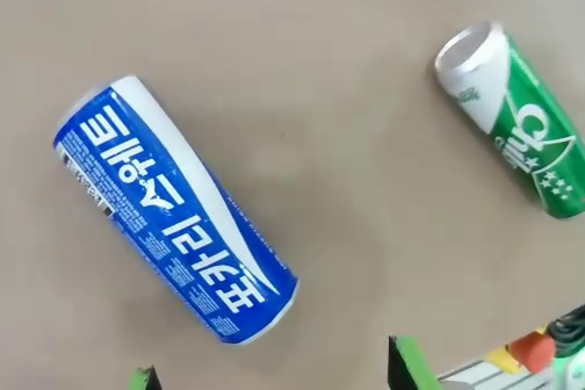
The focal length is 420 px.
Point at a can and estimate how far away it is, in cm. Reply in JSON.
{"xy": [121, 144], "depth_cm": 16.3}
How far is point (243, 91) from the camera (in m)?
0.210
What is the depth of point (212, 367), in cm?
23.5
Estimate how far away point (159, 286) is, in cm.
21.9
